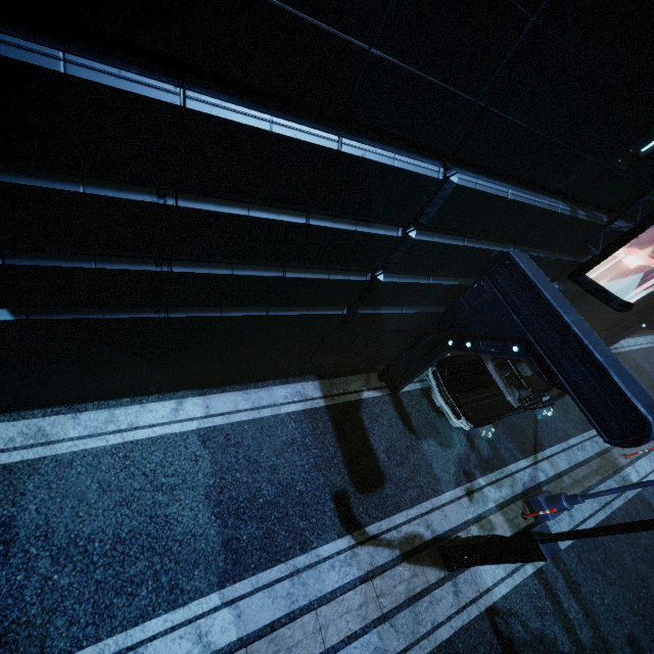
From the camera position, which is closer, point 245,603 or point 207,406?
point 245,603

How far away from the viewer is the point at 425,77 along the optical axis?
3.27 metres

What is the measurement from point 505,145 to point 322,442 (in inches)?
262

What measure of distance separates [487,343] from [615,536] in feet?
27.5

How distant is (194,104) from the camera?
267 centimetres

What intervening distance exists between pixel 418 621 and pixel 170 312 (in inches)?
290

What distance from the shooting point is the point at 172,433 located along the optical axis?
657 centimetres

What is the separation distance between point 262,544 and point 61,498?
3447 mm

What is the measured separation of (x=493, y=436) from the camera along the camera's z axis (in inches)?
398

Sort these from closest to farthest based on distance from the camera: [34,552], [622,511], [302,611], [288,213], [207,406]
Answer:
[288,213] → [34,552] → [302,611] → [207,406] → [622,511]

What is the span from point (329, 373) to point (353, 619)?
509 cm

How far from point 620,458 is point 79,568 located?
16276mm

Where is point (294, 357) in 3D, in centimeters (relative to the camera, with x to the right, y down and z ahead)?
(-74, 69, 750)

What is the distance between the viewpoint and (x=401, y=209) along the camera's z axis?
4.39 m

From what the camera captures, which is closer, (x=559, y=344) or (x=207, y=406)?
(x=559, y=344)

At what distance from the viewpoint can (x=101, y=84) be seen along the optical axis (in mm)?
2363

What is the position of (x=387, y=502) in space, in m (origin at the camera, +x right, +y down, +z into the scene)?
(1.40, 4.03, 7.53)

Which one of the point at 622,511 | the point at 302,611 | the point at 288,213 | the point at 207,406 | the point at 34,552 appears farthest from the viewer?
the point at 622,511

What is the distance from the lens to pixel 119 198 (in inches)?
121

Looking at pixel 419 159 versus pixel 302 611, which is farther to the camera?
pixel 302 611

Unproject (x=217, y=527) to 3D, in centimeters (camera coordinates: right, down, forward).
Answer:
(-200, 366, 595)

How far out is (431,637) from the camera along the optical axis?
248 inches

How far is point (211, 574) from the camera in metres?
5.54
